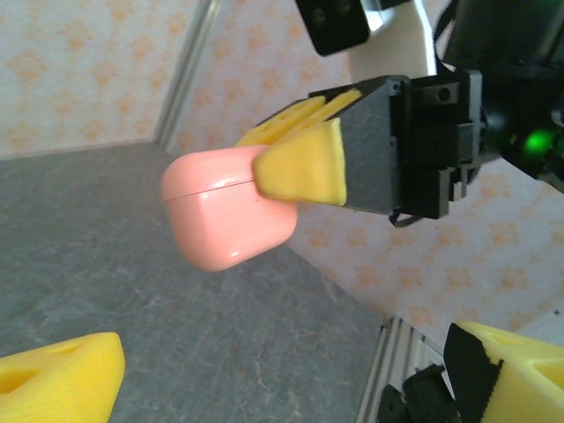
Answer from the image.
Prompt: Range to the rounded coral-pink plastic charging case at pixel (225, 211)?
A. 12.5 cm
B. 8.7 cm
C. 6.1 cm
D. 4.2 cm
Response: A.

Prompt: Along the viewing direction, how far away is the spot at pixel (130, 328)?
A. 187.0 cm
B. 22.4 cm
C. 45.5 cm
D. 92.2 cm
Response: C.

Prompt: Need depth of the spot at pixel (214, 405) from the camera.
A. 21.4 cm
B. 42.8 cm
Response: B.

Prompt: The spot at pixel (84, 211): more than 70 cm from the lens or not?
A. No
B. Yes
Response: A.

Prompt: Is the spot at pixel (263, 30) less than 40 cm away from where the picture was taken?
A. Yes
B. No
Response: B.

